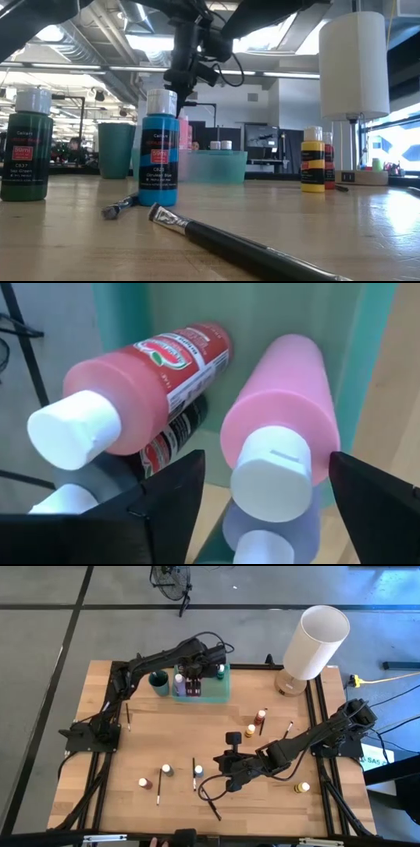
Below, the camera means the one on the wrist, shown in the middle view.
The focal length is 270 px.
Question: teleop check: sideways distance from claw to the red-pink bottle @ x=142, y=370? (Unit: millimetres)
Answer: left by 57

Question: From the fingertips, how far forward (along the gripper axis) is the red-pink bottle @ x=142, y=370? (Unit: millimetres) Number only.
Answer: 30

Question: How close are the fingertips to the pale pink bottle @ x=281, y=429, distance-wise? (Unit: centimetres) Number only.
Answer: 1.6

